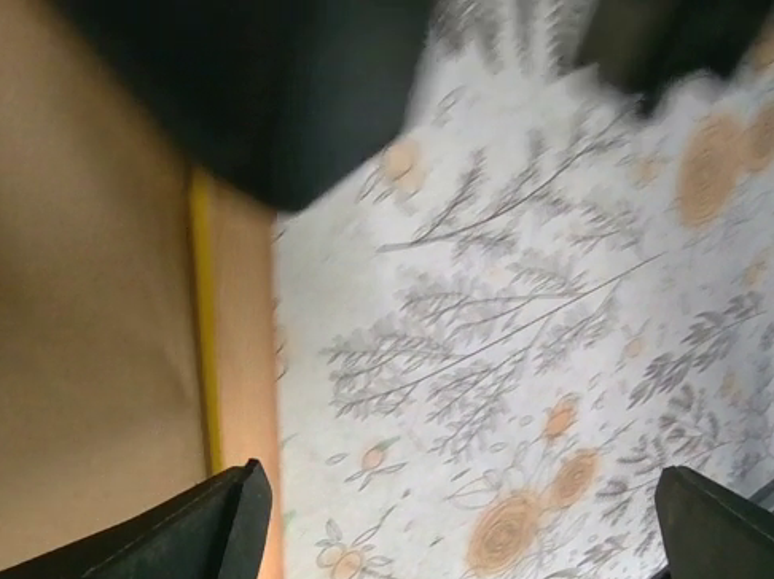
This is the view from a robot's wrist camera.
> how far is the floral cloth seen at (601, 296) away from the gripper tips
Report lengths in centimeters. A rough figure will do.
14cm
